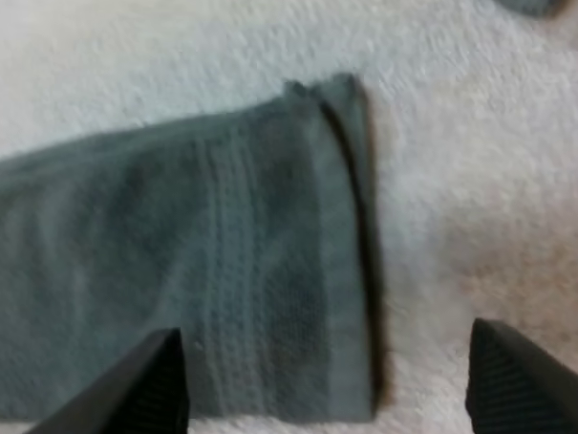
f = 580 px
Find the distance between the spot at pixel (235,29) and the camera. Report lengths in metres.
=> 0.311 metres
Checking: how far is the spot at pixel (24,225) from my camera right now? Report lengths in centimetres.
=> 35.6 centimetres
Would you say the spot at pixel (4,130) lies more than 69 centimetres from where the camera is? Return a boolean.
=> false
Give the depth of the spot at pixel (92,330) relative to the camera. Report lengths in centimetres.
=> 33.1 centimetres
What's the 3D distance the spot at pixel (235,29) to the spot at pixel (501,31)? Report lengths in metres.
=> 0.135 metres
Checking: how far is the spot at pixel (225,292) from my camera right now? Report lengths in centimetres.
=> 28.6 centimetres
